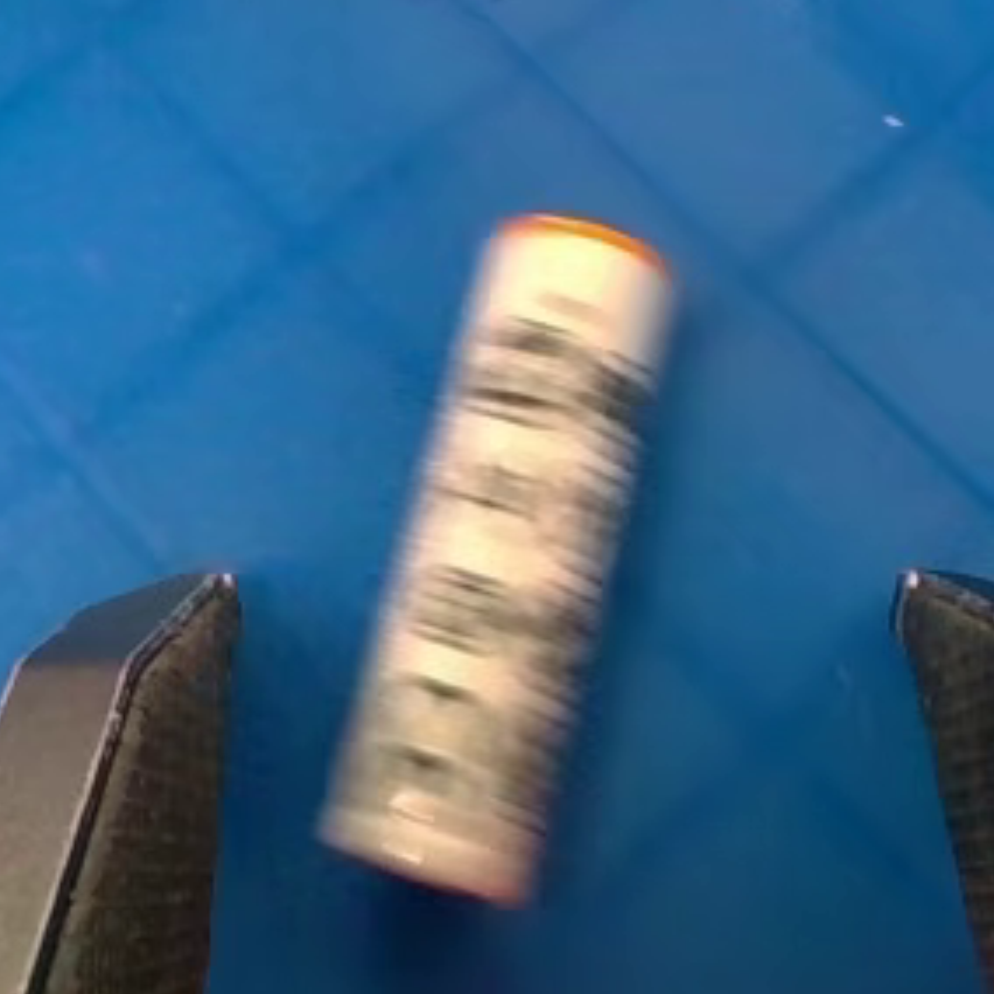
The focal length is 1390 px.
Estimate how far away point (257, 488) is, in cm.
11.5
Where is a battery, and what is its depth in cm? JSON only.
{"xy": [484, 642], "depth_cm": 9.9}
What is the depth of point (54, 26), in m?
0.127
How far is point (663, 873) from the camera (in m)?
0.104
